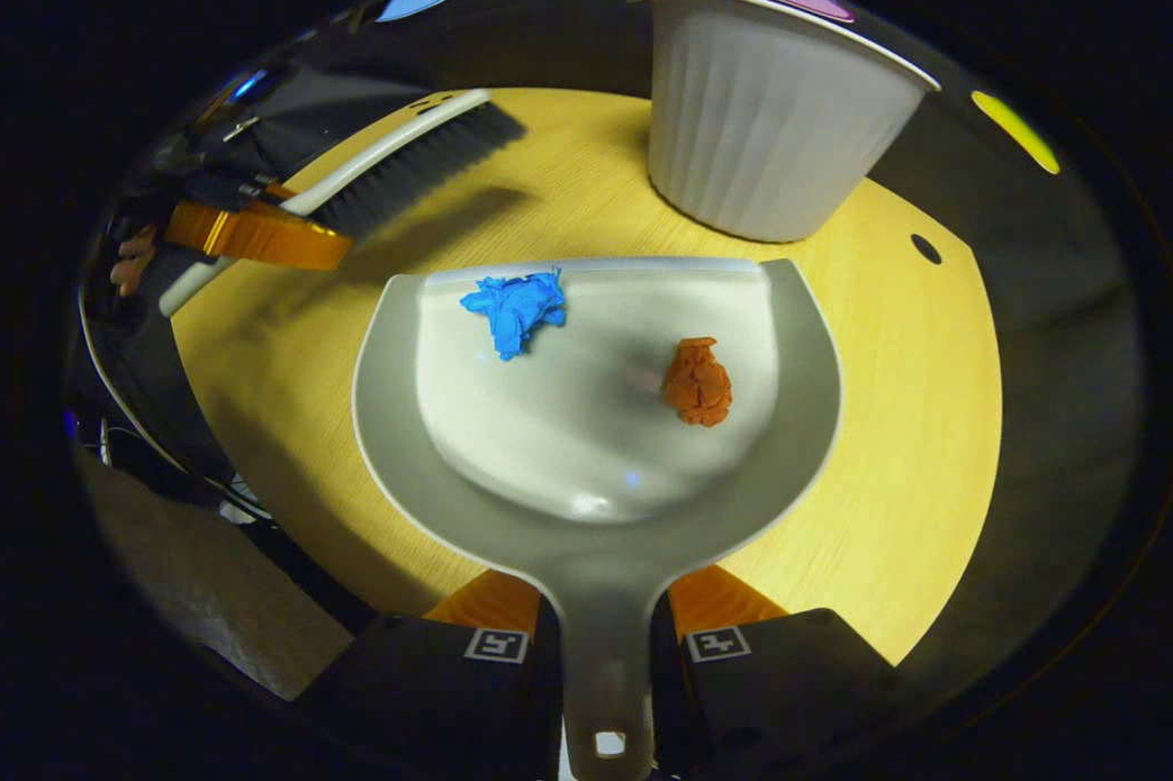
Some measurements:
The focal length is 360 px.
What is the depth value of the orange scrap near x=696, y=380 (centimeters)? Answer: 16.3
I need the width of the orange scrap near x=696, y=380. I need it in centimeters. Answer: 3.0
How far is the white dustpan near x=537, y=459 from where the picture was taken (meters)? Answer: 0.162
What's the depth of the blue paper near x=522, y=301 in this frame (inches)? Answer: 6.6
